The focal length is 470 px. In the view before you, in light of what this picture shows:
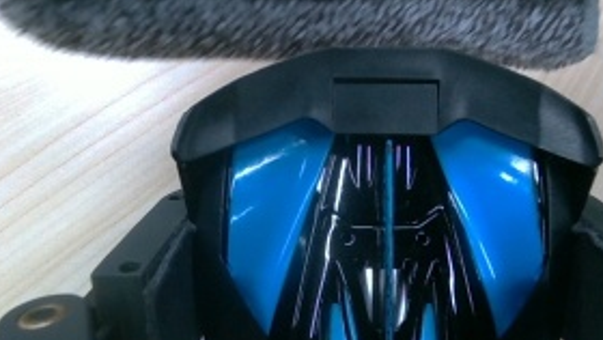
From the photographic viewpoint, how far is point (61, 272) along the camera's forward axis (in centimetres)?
18.2

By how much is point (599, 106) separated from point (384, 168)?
0.22m

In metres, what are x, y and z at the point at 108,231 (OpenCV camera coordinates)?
(-0.077, 0.025, 0.191)

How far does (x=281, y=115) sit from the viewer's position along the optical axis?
7.2cm

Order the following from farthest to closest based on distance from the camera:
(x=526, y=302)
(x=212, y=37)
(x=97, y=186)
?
(x=97, y=186), (x=212, y=37), (x=526, y=302)

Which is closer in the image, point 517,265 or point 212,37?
point 517,265

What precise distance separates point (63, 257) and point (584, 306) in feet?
0.59

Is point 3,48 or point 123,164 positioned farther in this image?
point 3,48

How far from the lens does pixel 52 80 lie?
0.23 m

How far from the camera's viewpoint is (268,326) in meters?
0.07

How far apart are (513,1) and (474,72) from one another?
0.06 m

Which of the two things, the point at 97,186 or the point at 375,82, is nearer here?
the point at 375,82

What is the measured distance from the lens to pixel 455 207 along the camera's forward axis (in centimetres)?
7.1

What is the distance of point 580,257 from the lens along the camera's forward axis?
0.228 feet

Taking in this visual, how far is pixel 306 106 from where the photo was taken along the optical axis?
0.07 meters

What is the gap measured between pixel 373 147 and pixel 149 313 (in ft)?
0.13

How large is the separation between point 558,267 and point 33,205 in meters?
0.20

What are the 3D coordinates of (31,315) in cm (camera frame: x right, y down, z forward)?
(-3.6, 1.9, 6.3)

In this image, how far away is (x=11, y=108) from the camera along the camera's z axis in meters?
0.22

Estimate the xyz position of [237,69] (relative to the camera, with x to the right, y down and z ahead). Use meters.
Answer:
(-0.032, -0.051, 0.241)

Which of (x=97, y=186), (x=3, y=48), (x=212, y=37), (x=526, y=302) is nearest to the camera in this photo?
(x=526, y=302)

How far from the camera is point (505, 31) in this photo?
119 mm
